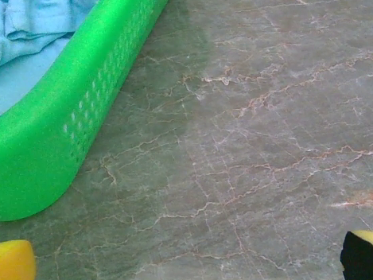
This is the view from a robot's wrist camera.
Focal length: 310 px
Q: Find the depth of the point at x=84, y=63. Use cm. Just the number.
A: 13.3
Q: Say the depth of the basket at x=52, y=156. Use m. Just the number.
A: 0.144
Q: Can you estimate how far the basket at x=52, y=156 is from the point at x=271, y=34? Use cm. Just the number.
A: 21.0
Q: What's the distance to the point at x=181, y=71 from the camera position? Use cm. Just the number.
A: 24.4
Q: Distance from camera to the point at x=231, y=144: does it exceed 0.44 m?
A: No
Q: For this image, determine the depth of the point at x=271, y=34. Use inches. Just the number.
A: 10.6
